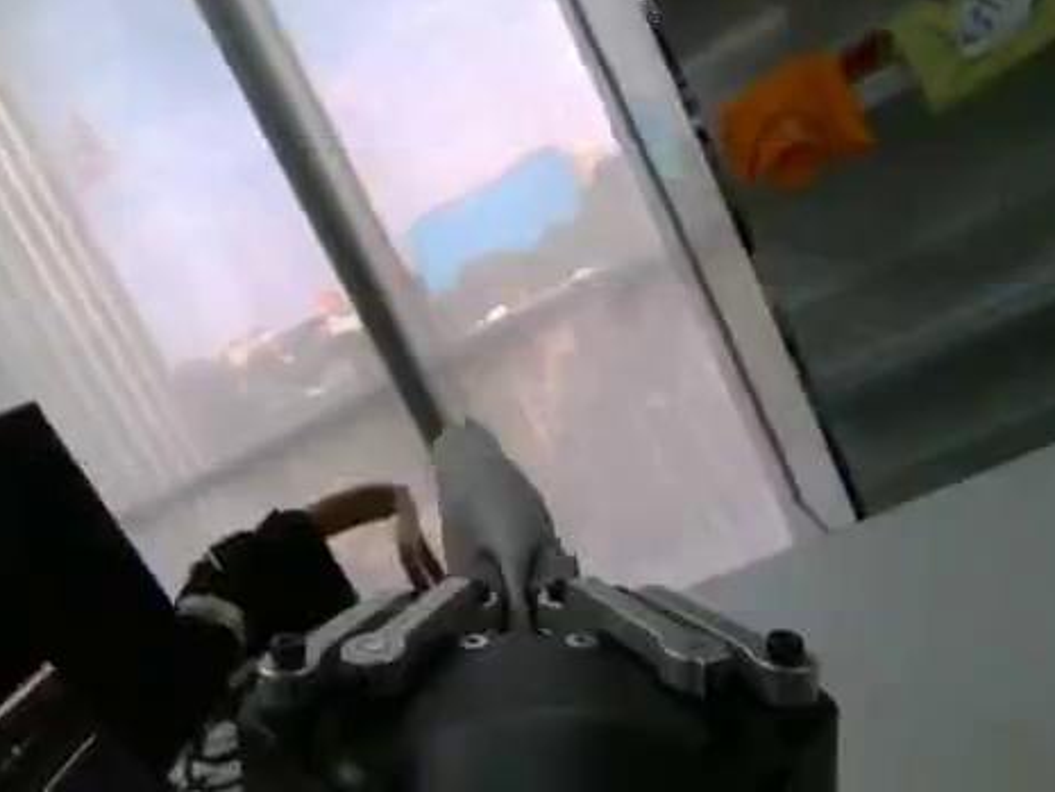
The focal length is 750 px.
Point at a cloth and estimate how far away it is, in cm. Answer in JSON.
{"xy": [795, 125], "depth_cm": 103.4}
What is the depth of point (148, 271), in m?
1.888
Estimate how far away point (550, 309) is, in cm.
175.2
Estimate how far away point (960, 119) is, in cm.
136.3
